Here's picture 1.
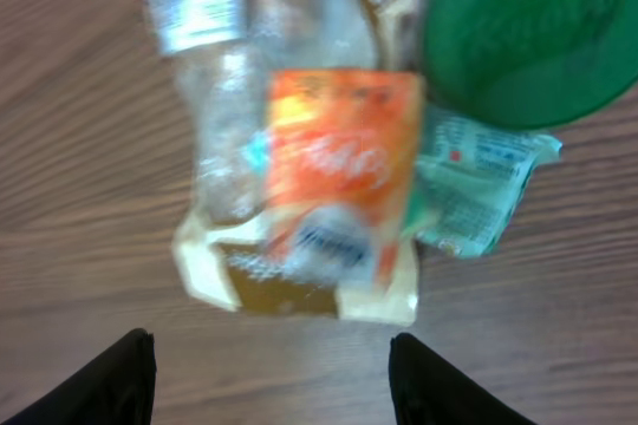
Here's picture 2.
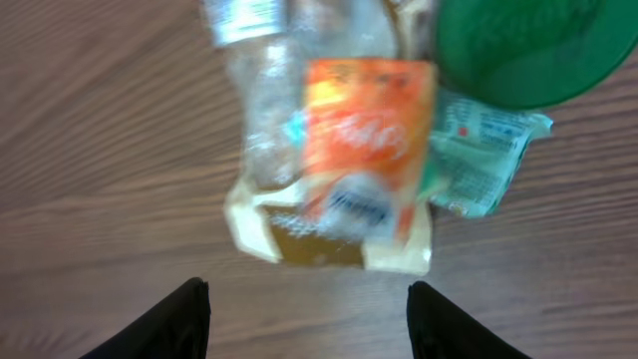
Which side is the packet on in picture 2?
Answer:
right
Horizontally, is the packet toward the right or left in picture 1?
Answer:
right
